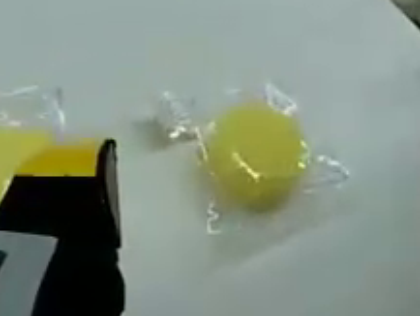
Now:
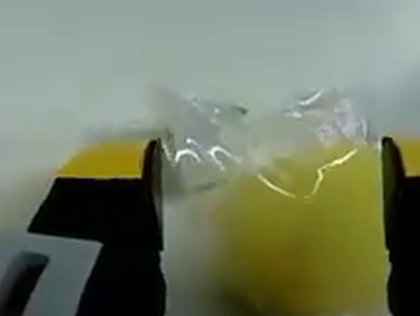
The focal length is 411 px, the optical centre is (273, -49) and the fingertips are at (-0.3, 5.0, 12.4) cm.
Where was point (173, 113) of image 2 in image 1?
[160, 109]
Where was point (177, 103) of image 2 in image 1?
[162, 102]
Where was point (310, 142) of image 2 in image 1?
[252, 101]
